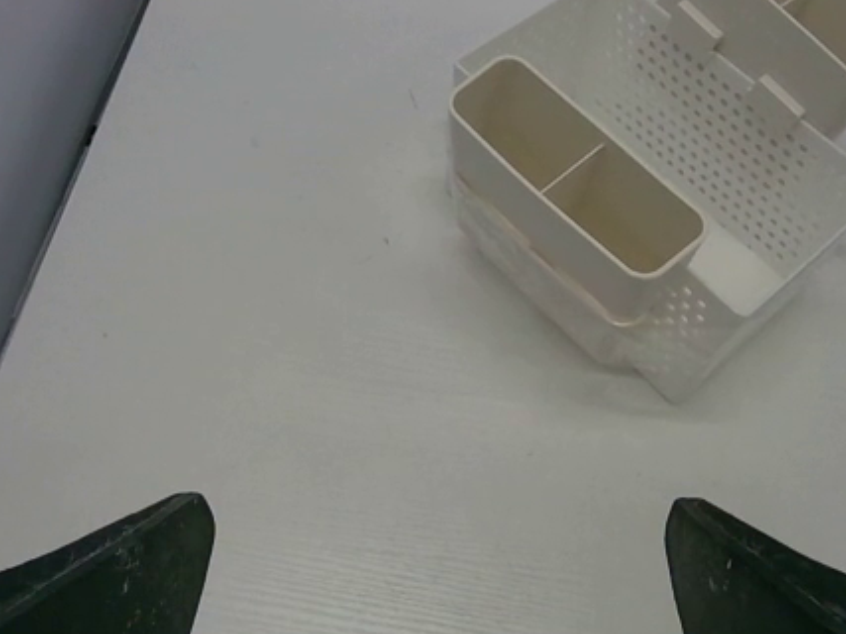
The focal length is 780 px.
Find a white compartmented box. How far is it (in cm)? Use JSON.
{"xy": [654, 181], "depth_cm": 32.3}
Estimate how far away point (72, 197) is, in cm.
46.5
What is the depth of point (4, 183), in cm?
46.9
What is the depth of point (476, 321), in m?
0.448
